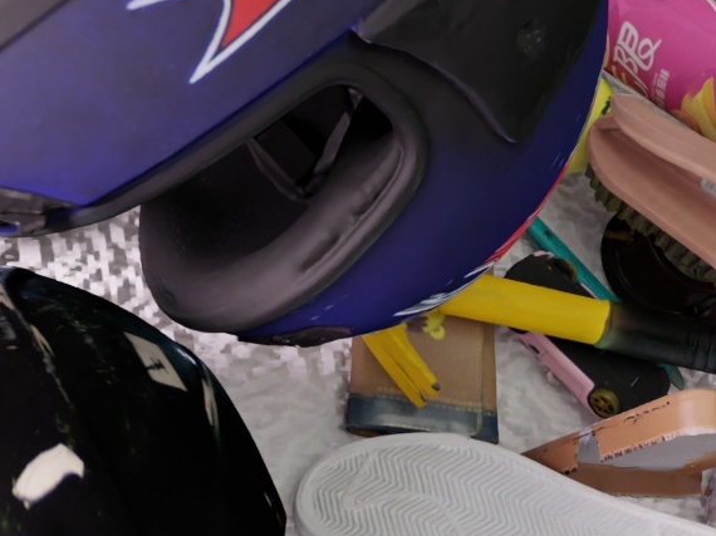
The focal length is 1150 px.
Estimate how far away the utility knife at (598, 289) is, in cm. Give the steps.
Edges: (531, 225), (686, 382)
Physical size parallel to the image plane ≈ 13.5 cm
Size in pixels = √((686 - 531)² + (382 - 225)²) = 221 px
Distance from the camera = focal length × physical size / size in pixels = 1150 × 13.5 / 221 = 70.2 cm
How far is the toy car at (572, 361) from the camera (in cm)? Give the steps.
Edges: (512, 265), (638, 406)
Physical size parallel to the image plane ≈ 11.2 cm
Size in pixels = √((638 - 512)² + (406 - 265)²) = 189 px
Distance from the camera = focal length × physical size / size in pixels = 1150 × 11.2 / 189 = 68.1 cm
